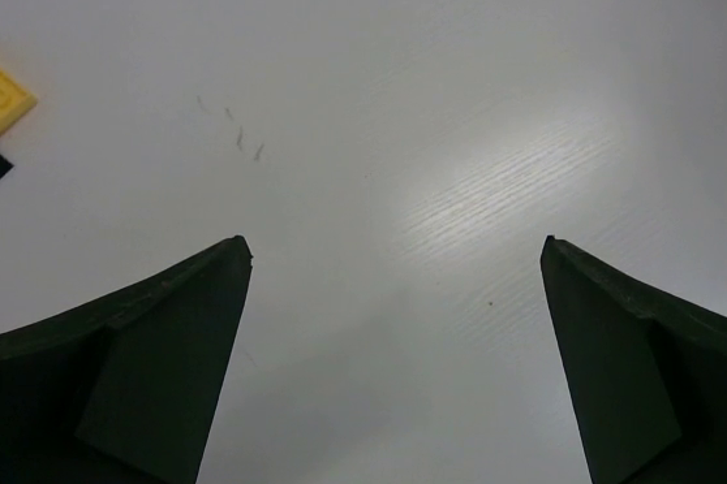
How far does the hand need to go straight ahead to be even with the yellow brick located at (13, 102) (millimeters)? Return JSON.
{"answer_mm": 192}
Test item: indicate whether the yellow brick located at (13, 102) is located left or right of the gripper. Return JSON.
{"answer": "left"}
